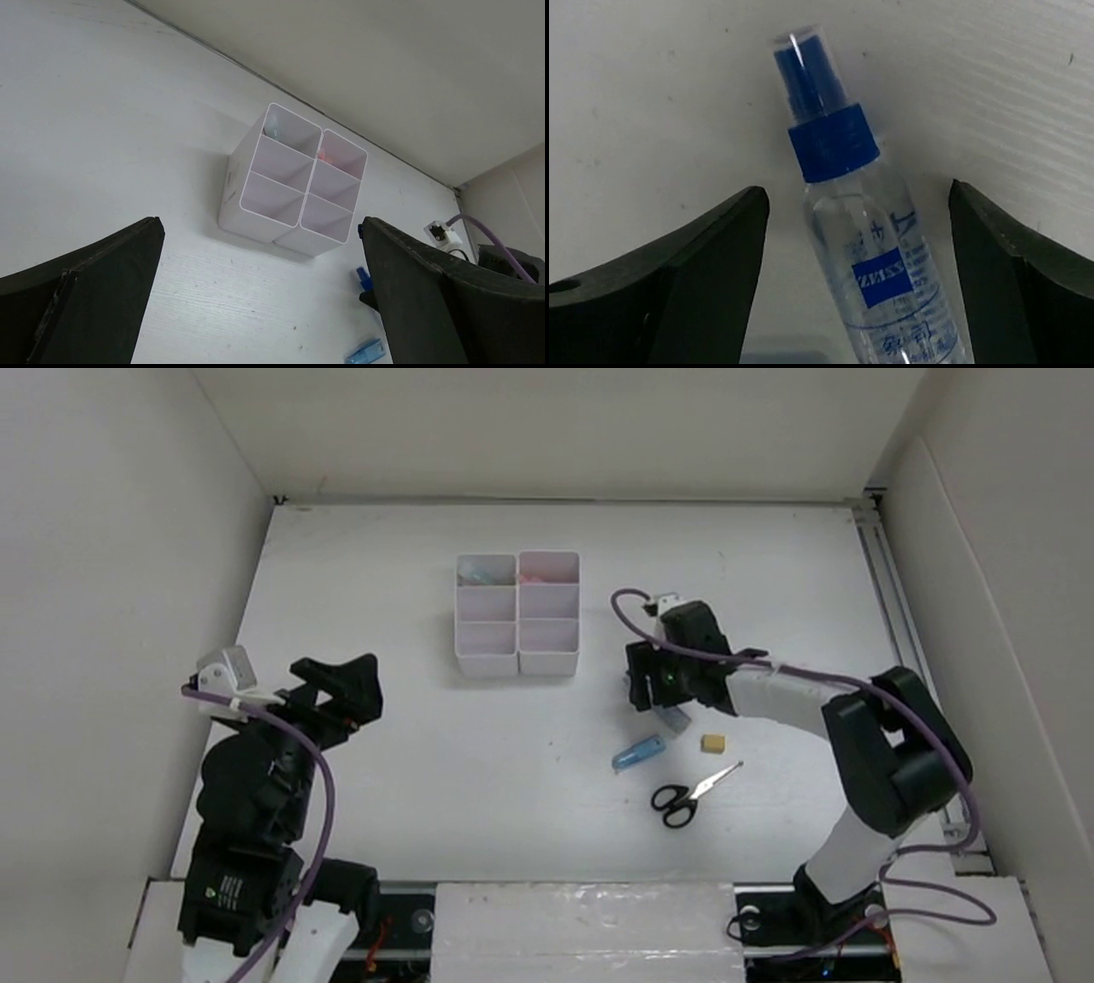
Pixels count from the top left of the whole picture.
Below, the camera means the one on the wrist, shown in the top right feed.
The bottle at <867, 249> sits 2.1 cm from the gripper's fingertips.
